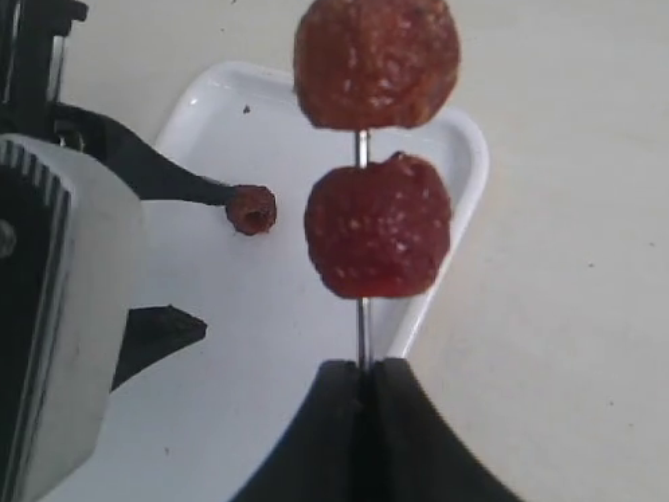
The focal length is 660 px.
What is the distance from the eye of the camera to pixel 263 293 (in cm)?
29.8

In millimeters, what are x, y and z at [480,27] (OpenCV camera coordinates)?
(64, -98, 287)

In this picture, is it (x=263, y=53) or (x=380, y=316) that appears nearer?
(x=380, y=316)

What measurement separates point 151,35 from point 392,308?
0.26 m

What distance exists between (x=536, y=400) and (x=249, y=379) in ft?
0.40

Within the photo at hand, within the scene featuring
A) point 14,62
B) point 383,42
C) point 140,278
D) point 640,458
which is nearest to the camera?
point 383,42

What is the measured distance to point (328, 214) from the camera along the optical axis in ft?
0.35

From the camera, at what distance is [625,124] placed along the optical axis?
23.8 centimetres

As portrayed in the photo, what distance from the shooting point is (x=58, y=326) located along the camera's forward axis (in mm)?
127

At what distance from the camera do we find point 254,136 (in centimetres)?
33.6

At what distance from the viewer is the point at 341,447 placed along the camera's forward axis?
0.09 m

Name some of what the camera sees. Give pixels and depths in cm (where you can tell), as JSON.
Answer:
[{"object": "thin metal skewer", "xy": [364, 329]}, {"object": "white tray", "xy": [250, 333], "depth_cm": 29.4}]

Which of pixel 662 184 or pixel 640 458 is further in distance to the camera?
pixel 662 184

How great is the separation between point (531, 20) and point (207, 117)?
0.17 meters

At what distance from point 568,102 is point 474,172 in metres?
0.04

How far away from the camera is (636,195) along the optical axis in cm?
22.7

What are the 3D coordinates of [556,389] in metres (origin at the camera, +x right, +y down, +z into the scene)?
(0.074, 0.046, 0.221)

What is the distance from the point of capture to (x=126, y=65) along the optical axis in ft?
1.38
